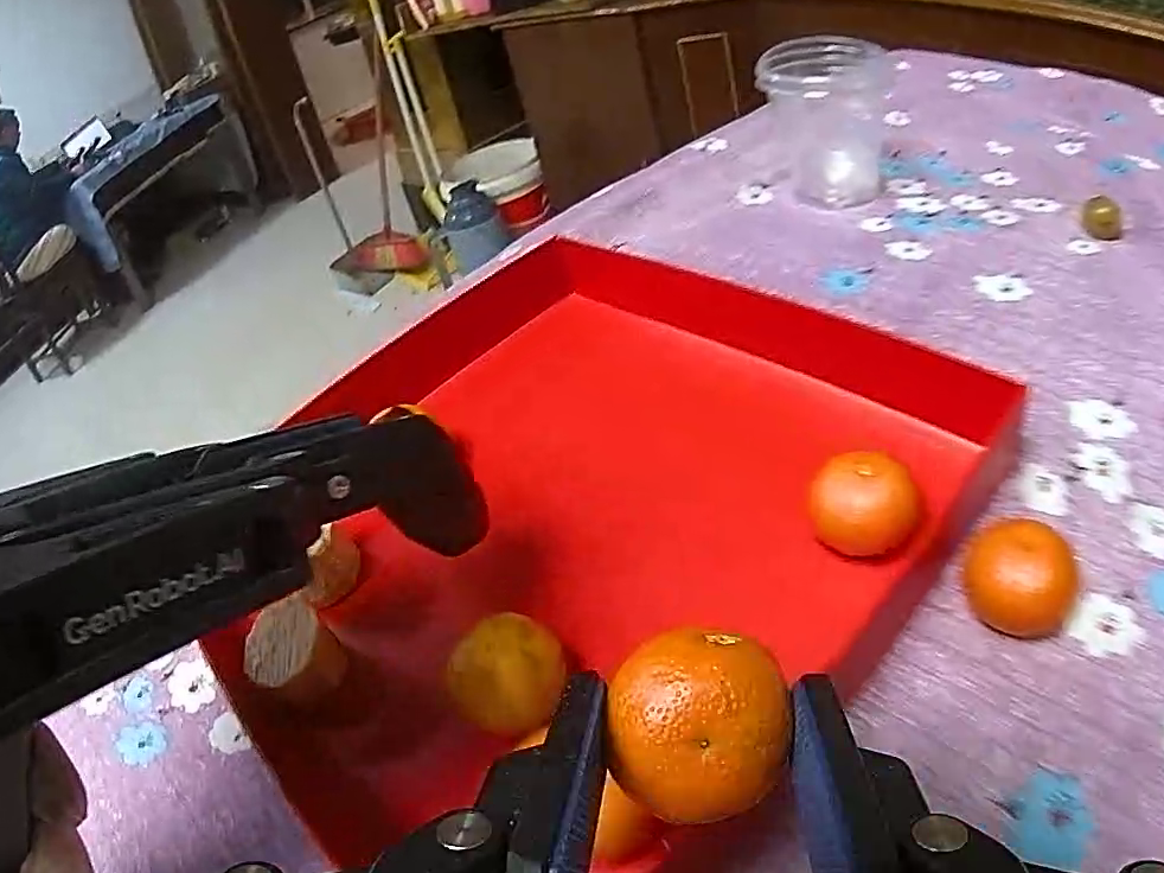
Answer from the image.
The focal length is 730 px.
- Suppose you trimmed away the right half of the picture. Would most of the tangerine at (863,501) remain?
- No
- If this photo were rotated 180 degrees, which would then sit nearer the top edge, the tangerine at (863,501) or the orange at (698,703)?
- The orange
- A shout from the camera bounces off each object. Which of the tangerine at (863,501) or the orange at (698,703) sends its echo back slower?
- The tangerine
